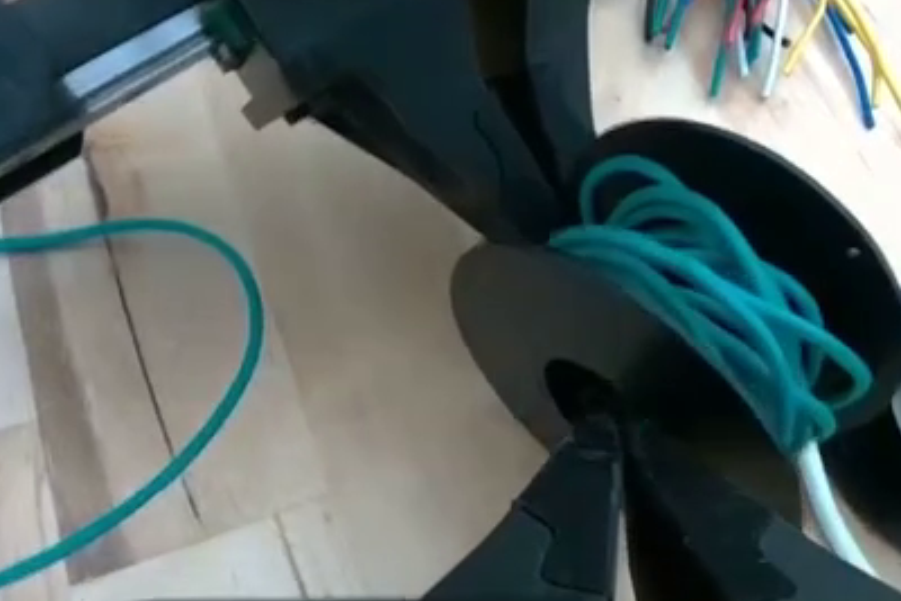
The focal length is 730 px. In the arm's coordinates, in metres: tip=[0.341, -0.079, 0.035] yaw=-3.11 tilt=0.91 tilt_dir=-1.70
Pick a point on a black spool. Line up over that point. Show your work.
Black spool: pixel (607, 329)
Spot straight below the gripper: (563, 521)
Gap right in the image ≈ -0.005 m, ignoring height (the point only appears right of the landing spot because of the viewpoint)
Gap up in the image ≈ 0.014 m
Image right, in the arm's axes = (cos(yaw), sin(yaw)) = (cos(-3.11), sin(-3.11)) = (-1.000, -0.032)
Image up, in the arm's axes = (-sin(yaw), cos(yaw)) = (0.032, -1.000)
Move = gap right * image right + gap up * image up = -0.005 * (-1.000, -0.032) + 0.014 * (0.032, -1.000) = (0.005, -0.014) m
Target = tip + move = (0.341, -0.079) + (0.005, -0.014) = (0.346, -0.093) m
Distance to move = sqrt(0.005^2 + (-0.014)^2) = 0.015 m
Lined up already (within 0.02 m)? 0.015 < 0.02, so yes
